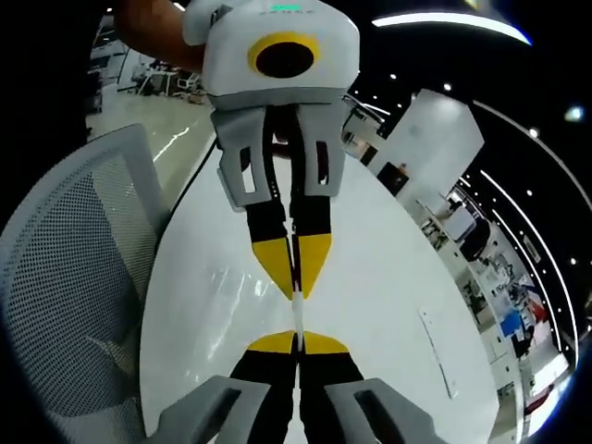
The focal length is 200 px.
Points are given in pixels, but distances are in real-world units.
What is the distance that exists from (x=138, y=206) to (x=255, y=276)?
0.689 feet

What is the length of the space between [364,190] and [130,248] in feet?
3.269

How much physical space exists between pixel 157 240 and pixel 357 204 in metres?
0.673

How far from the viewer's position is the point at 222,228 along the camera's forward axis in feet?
1.044

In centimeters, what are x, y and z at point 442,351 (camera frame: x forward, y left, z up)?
(36.1, -40.3, -31.2)

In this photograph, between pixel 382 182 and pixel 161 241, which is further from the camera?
pixel 382 182

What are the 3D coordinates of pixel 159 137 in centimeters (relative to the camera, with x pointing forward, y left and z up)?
(185.4, 178.9, 131.7)

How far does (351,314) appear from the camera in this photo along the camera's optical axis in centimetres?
32.0

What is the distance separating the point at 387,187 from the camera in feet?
7.799

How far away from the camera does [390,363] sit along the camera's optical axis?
0.274m

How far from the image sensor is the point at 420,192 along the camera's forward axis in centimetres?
227.3

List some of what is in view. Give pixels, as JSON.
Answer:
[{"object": "chair", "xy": [74, 277]}]

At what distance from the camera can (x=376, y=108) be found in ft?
14.446

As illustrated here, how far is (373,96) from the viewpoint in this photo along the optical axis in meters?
4.347

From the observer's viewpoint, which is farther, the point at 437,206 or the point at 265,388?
the point at 437,206

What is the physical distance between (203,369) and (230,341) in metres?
0.050

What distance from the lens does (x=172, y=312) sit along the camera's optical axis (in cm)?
18.6

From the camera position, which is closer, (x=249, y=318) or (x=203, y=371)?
(x=203, y=371)
